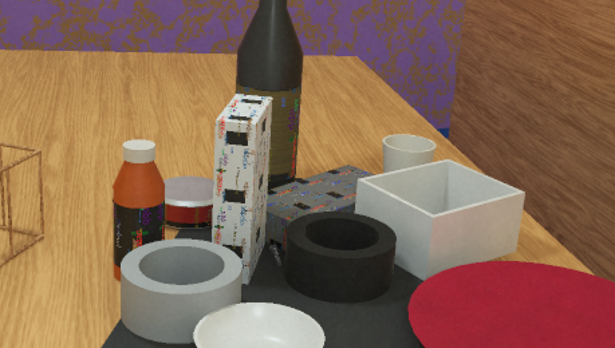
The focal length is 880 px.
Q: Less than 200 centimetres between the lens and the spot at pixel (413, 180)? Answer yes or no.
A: yes
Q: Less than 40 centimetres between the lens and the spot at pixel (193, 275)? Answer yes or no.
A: no
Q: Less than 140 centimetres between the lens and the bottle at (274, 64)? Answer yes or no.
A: yes
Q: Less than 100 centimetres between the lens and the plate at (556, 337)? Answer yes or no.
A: yes
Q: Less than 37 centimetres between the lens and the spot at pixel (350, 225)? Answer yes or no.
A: no
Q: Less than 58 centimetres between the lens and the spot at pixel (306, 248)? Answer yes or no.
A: no
